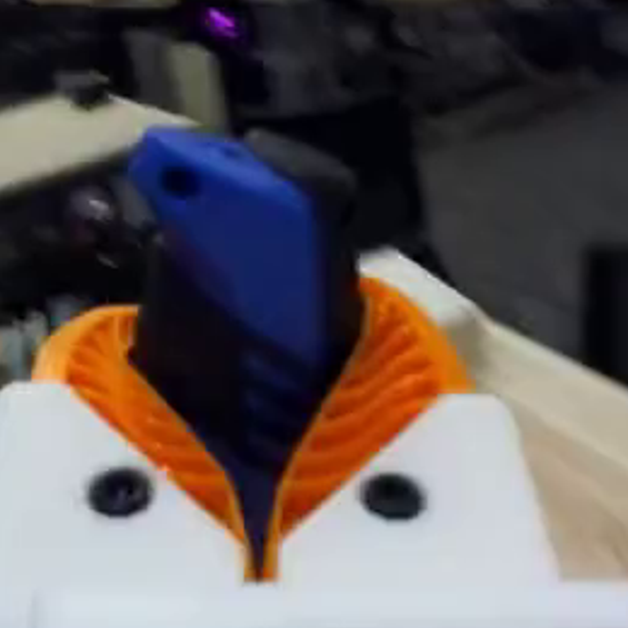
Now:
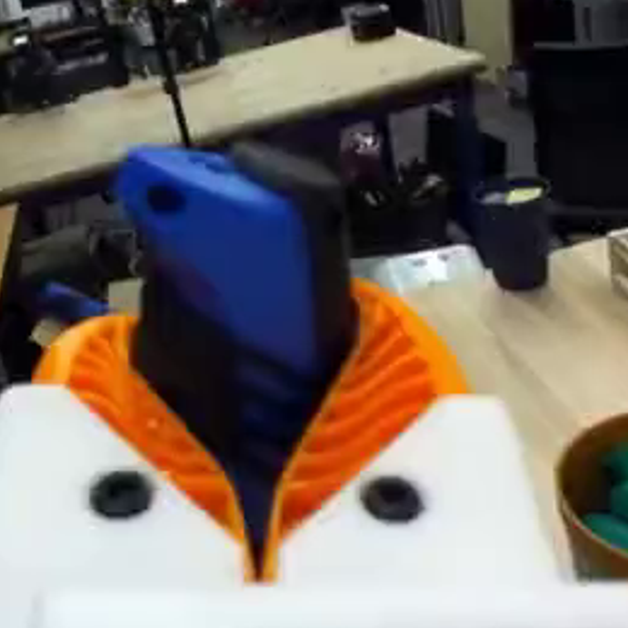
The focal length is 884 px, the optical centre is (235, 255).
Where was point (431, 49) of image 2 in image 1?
[148, 116]
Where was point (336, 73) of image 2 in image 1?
[63, 141]
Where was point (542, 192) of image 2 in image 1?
hidden
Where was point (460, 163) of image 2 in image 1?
hidden
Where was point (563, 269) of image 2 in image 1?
hidden
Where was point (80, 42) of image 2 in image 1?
out of view
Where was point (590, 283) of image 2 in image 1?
hidden
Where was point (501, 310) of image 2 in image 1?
hidden
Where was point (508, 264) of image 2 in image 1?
hidden
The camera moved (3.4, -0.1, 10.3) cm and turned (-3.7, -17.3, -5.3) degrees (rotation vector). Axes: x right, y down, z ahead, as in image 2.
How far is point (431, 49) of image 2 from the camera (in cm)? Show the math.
Same point in image 1: (148, 116)
Lens distortion: small
With the camera's turn undone = (148, 116) rotated by (3.7, 17.3, 5.3) degrees = (435, 58)
Shift in y = 58 - 49 = 9 px, too small to triangulate
Estimated depth ≈ 271.3 cm
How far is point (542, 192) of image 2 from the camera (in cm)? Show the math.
Same point in image 1: hidden, so can't triangulate
Estimated depth ≈ 92.6 cm
